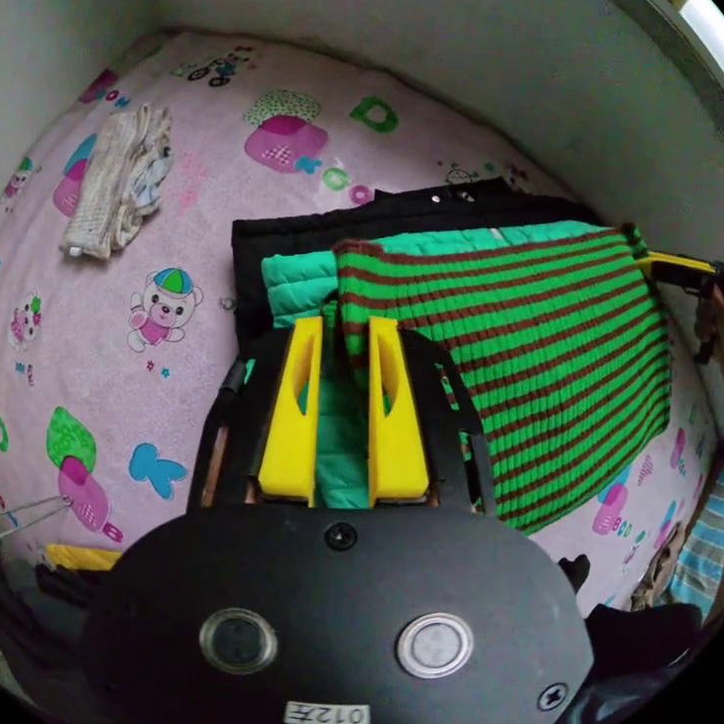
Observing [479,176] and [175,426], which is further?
[479,176]

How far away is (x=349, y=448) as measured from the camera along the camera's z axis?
17.5cm

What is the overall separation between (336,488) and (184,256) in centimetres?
30.6

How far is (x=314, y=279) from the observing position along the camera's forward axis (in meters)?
0.18

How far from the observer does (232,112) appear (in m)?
0.28

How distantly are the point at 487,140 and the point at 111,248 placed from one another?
1.937ft

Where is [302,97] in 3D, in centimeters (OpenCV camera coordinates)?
(-8.0, -40.1, 29.7)

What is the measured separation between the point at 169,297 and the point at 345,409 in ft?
0.86

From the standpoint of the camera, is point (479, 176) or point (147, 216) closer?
point (147, 216)

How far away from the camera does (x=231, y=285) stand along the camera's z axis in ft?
0.94

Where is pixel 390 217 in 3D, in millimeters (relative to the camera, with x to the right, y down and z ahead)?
(33, -151, 270)

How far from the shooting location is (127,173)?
0.23 m

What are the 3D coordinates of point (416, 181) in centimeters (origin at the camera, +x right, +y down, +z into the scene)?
(7.9, -24.0, 32.4)

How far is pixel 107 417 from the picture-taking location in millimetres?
260

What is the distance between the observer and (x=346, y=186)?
1.015 ft

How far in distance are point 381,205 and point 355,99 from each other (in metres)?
0.24

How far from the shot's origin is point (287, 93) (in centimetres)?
29.3

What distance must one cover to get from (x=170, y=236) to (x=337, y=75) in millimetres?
383

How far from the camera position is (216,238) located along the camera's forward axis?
28.4cm

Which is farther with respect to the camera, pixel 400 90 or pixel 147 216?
pixel 400 90

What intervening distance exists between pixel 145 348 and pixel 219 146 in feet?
0.97
